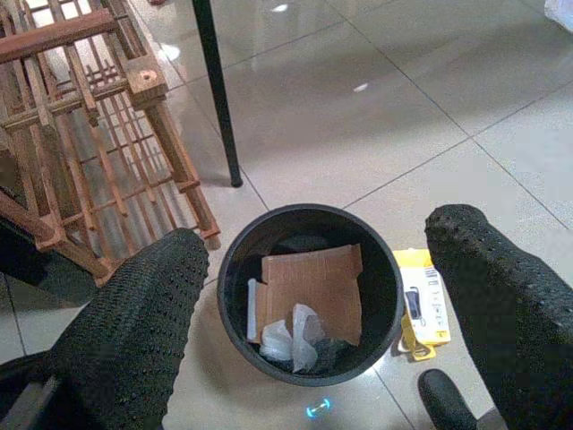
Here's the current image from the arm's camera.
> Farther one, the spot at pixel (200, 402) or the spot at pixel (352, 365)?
The spot at pixel (200, 402).
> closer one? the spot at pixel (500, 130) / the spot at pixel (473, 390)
The spot at pixel (473, 390).
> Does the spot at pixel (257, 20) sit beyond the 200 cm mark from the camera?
No.
